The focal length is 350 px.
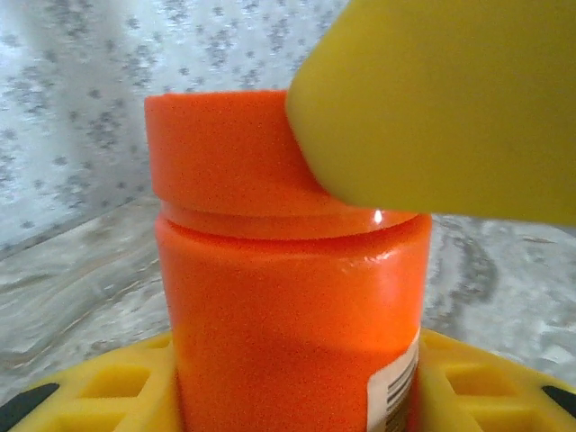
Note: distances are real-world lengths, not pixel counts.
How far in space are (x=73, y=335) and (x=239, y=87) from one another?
399 millimetres

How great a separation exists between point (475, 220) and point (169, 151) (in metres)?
0.56

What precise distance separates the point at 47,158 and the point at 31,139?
0.03m

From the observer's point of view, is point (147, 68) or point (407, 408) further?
point (147, 68)

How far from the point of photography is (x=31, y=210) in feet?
1.33

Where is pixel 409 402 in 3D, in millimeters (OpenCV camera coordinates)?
(23, 36, 68)

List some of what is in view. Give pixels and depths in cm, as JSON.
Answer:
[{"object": "pill bottle", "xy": [279, 297], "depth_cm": 4.9}]

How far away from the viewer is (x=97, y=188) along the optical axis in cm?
45.5

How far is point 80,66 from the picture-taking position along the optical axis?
36.8cm

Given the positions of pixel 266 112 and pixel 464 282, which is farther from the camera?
pixel 464 282

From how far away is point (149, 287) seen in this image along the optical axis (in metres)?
0.39

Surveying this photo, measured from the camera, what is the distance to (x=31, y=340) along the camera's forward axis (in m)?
0.33

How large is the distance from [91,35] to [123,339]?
310 mm

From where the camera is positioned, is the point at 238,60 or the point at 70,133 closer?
the point at 70,133

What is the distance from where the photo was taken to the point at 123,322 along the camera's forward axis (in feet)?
1.16

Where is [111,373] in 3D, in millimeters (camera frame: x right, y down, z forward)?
(-34, 30, 66)

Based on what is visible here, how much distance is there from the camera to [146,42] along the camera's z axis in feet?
1.33

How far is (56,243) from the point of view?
415 millimetres
